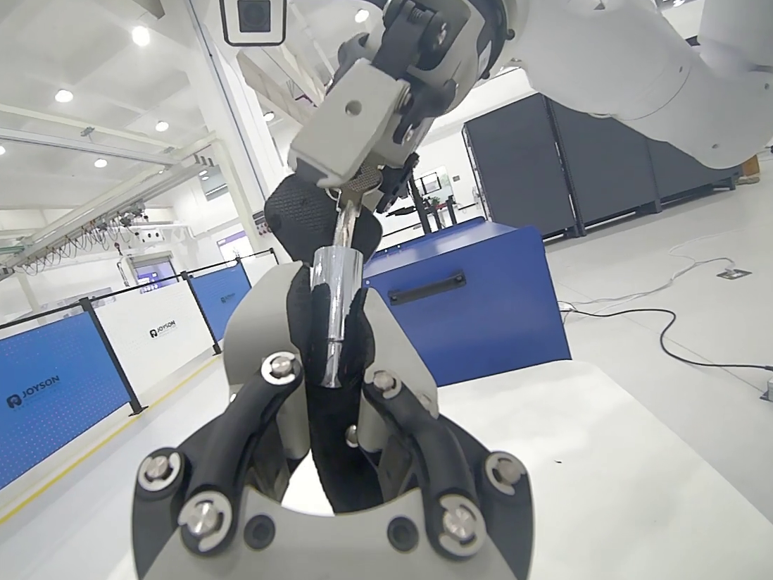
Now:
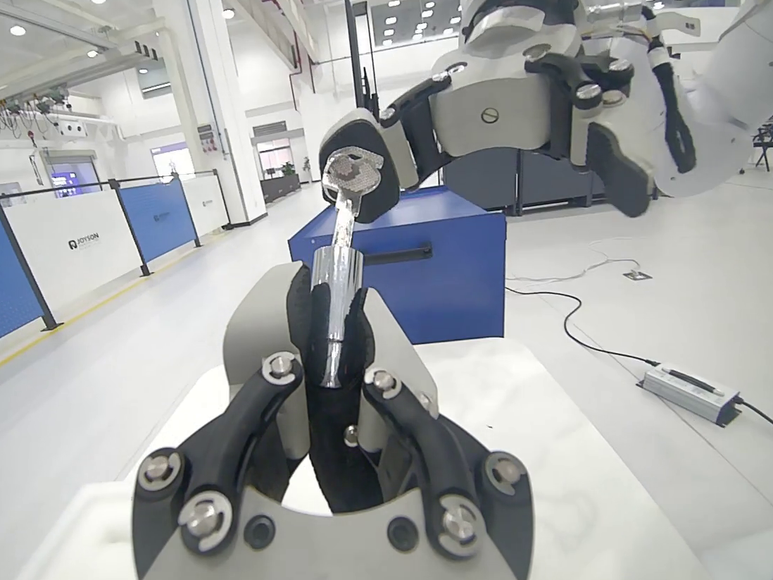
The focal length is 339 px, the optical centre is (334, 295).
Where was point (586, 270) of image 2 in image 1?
[673, 279]
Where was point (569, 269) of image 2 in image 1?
[653, 281]
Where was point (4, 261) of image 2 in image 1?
[97, 354]
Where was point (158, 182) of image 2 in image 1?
[223, 267]
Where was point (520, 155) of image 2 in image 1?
[568, 175]
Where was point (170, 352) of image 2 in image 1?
hidden
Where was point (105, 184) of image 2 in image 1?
[179, 276]
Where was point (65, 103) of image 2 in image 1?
[142, 216]
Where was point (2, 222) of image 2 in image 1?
[93, 320]
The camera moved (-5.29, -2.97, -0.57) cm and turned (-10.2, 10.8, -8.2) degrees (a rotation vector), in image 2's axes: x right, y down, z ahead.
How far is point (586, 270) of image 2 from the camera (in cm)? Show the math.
Match in image 1: (673, 279)
Lens distortion: too large to triangulate
Estimated depth ~ 226.9 cm
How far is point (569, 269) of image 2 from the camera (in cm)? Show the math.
Match in image 1: (653, 281)
Lens distortion: too large to triangulate
Estimated depth ~ 233.8 cm
